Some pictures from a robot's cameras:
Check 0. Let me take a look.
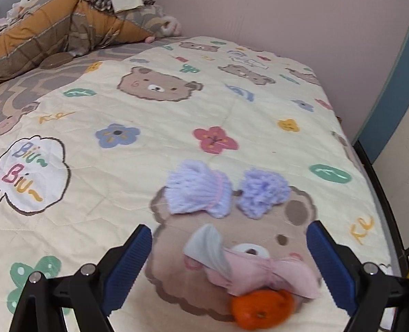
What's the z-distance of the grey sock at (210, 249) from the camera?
20.3 cm
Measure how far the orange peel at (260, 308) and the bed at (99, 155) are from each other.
29.7 cm
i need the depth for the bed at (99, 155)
30.0 cm
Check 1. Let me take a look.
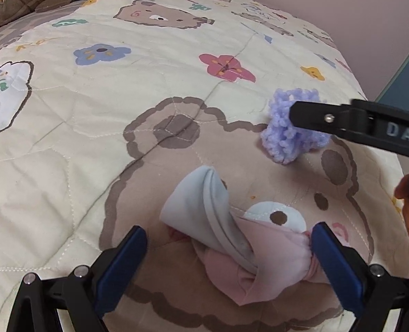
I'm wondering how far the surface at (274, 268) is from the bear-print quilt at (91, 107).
18.9 cm
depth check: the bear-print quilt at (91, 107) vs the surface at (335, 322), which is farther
The bear-print quilt at (91, 107)
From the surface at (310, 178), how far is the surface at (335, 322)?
12.3 cm
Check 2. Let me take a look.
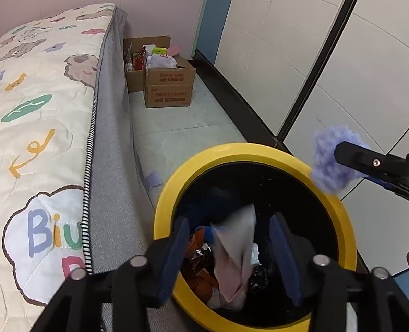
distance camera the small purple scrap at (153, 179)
89.7 cm
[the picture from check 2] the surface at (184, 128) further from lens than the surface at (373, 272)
Yep
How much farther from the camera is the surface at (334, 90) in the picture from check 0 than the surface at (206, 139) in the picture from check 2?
20.5 cm
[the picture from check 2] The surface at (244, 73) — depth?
104.0 cm
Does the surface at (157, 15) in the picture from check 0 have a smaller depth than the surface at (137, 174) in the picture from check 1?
Nope
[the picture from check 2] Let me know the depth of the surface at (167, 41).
141.2 cm
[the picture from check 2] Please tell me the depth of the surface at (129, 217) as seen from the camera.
20.8 cm
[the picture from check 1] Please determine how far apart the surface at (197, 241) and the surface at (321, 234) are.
7.0 cm
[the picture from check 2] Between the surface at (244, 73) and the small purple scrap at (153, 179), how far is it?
71.3 cm
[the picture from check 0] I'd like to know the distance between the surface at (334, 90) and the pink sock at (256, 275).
164.6 cm
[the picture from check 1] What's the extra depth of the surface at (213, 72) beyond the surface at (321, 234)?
16.1 cm
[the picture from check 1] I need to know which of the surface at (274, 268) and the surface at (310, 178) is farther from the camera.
The surface at (310, 178)
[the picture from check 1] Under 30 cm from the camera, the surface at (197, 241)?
Yep
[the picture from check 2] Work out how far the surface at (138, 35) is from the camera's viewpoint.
130.1 cm
